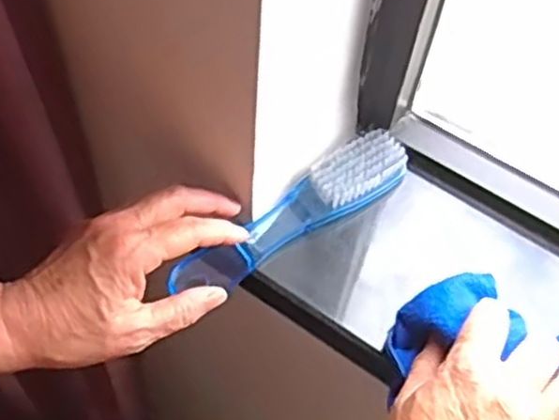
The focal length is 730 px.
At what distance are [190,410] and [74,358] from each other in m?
0.530

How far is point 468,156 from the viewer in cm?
54.2

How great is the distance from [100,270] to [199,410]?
0.546 meters

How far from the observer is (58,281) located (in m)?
0.417

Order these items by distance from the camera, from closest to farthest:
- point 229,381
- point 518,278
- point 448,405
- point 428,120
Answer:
point 448,405 → point 428,120 → point 229,381 → point 518,278

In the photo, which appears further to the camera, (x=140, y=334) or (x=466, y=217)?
(x=466, y=217)

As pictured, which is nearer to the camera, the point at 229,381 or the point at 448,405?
the point at 448,405

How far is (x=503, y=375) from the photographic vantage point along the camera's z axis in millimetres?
406

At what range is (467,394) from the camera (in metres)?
0.395

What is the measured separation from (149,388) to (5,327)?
54.5 centimetres

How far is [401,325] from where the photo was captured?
1.538 ft

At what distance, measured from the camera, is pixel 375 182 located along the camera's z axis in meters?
0.511

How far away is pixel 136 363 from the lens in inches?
36.31

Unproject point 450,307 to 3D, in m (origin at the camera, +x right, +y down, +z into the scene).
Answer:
(0.104, 0.058, 0.448)

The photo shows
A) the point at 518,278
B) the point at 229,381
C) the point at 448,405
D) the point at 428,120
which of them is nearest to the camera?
the point at 448,405

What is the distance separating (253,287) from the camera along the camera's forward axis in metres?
0.499

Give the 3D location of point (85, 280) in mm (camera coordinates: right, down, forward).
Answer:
(-106, 38, 414)

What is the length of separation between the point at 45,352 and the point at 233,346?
0.511 meters

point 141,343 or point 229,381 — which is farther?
point 229,381

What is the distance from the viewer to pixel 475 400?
394mm

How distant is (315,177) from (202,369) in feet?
1.566

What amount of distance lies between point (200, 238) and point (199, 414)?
538 millimetres

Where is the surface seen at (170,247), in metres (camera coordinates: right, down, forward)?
(-0.062, 0.021, 0.428)
